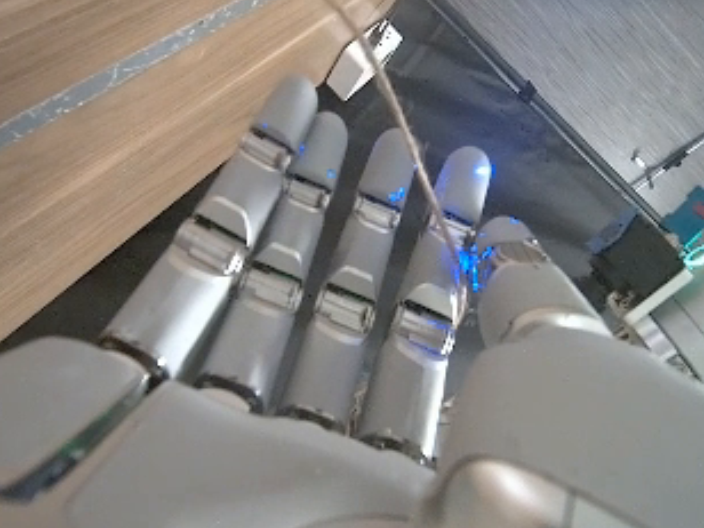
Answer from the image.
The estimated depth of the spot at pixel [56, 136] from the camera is 323 millimeters.
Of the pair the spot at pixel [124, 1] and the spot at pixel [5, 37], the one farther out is the spot at pixel [124, 1].
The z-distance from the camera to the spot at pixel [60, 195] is 377 millimeters.
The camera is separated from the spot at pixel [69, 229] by 428 millimeters.
